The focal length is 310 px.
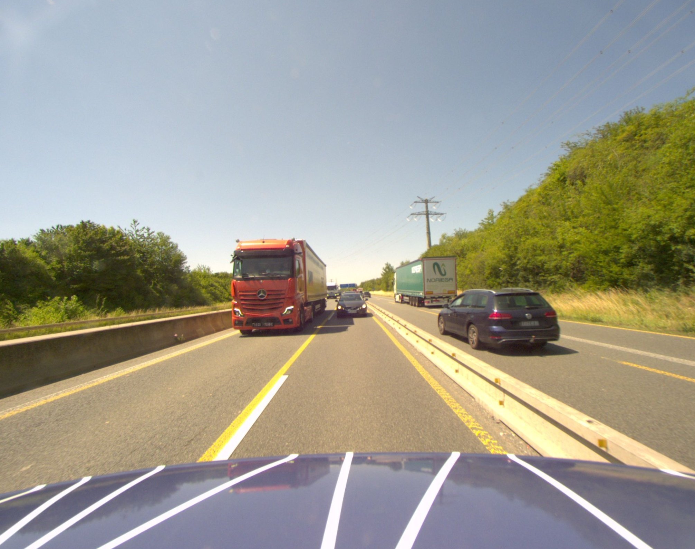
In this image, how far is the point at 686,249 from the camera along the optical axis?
11692mm

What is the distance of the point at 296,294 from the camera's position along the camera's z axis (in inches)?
473

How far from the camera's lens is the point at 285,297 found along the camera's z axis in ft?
38.0

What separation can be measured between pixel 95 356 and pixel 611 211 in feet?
66.8

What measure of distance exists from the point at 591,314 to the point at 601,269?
13.6 metres

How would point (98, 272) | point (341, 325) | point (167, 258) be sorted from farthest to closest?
point (167, 258) > point (98, 272) > point (341, 325)

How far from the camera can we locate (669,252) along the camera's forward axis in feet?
40.5

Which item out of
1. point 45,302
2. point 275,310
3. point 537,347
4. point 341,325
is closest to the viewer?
point 537,347

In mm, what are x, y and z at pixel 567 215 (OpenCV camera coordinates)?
(13874, -3633, 20047)

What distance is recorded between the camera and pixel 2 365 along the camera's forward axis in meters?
5.53

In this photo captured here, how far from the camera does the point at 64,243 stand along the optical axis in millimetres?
38631

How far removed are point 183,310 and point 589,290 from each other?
153 feet

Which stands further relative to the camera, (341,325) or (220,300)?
(220,300)

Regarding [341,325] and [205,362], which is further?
[341,325]

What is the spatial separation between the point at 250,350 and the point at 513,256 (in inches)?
853

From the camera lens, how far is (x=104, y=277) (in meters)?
39.7

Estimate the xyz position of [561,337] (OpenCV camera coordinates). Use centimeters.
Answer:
(330, 99, 476)

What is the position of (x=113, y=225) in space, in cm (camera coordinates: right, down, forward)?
(-3225, -656, 4408)

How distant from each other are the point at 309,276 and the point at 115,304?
37.7m

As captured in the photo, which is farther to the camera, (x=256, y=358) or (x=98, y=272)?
(x=98, y=272)

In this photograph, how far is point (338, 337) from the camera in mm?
11380

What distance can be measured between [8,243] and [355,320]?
3552cm

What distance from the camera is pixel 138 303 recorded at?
43.0 metres
